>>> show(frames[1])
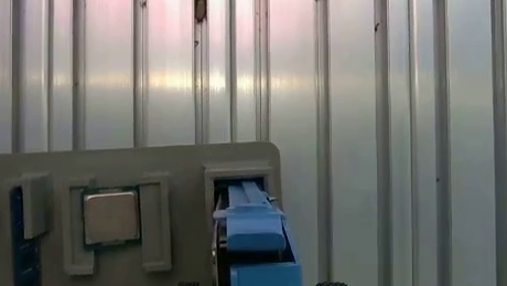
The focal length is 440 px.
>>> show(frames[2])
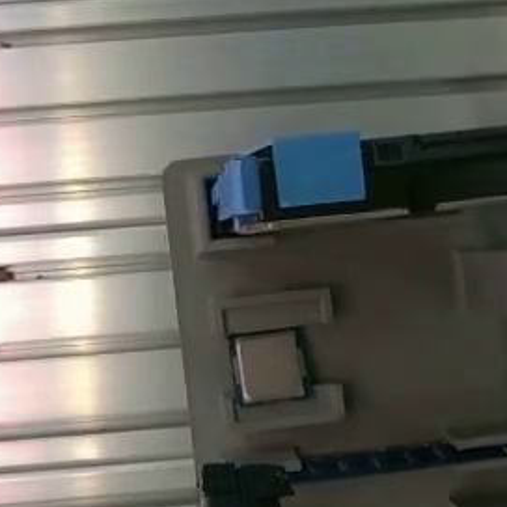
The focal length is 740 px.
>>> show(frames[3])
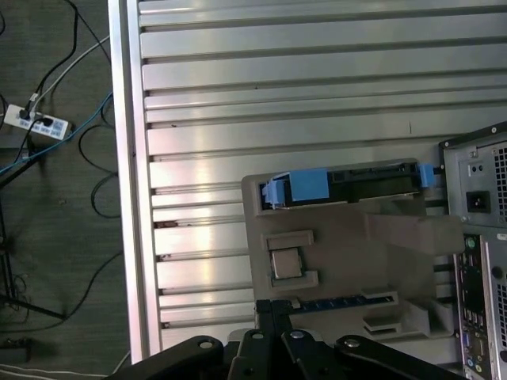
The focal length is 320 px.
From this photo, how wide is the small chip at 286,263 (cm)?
3.4 centimetres
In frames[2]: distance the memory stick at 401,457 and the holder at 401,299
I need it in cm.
7.7 centimetres
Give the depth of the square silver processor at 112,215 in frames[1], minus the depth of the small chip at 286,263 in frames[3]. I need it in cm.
-9.3 centimetres
